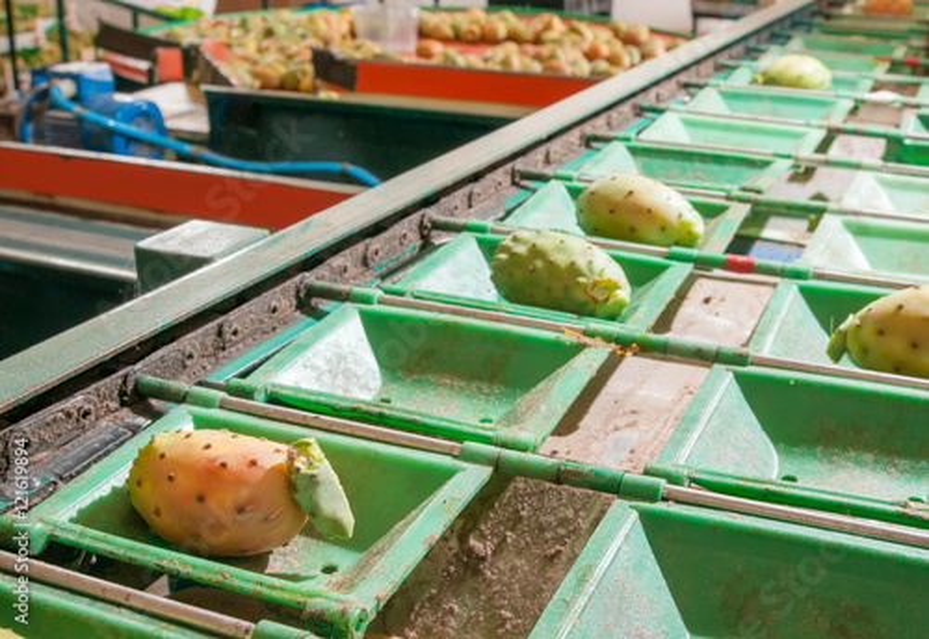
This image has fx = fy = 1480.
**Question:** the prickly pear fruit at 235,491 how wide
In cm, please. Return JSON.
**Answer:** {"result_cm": 4.3}

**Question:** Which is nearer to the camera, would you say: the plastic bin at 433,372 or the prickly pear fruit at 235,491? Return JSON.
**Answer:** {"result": "prickly pear fruit"}

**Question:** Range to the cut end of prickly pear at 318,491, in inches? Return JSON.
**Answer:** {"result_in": 20.5}

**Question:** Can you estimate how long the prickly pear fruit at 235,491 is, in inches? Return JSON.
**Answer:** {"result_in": 3.1}

